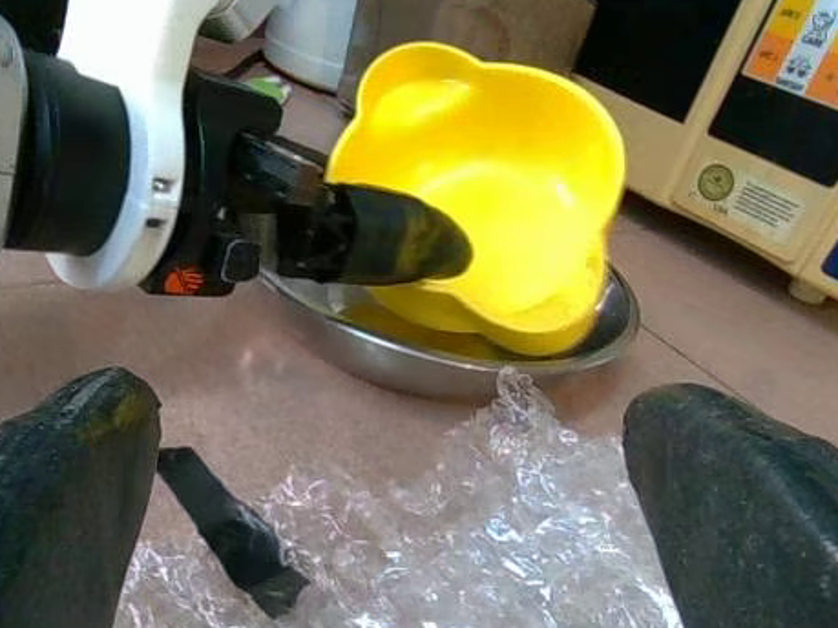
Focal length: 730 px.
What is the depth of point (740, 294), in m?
0.399
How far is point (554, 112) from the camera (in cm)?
27.7
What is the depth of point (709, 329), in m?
0.358
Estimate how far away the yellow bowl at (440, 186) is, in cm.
26.8
